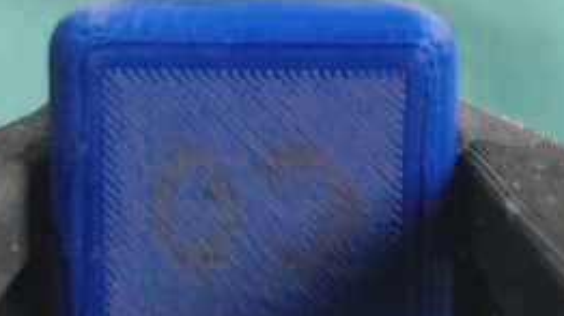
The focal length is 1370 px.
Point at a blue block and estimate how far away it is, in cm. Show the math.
Pixel: (255, 155)
Endpoints: (54, 193), (444, 193)
Span in pixels = 444 - 54 = 390 px
Actual span: about 4.1 cm
Depth = focal length * actual span / span in pixels = 1370 * 4.1 / 390 = 14.4 cm
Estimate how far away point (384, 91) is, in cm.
14.0
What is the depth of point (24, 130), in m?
0.152
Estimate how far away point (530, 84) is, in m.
0.554
